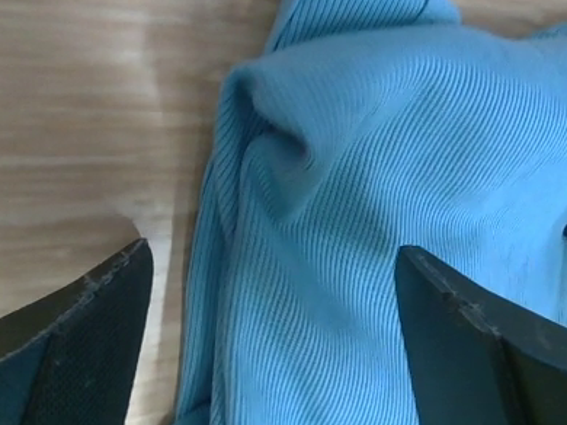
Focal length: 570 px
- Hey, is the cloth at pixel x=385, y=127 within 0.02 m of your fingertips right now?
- no
